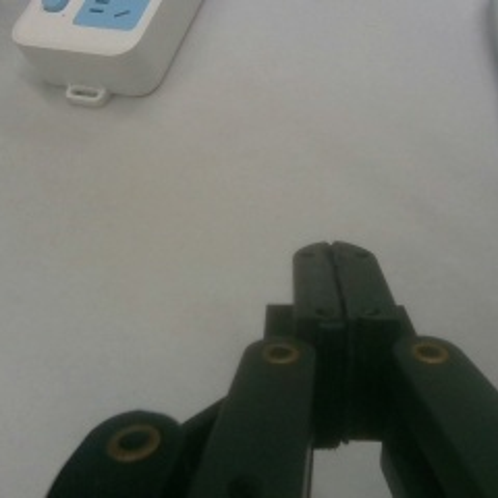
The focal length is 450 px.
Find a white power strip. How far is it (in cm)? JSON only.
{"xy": [98, 46], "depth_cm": 20.6}
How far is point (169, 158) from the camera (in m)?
0.212
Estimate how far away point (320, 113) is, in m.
0.213
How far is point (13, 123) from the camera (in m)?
0.231
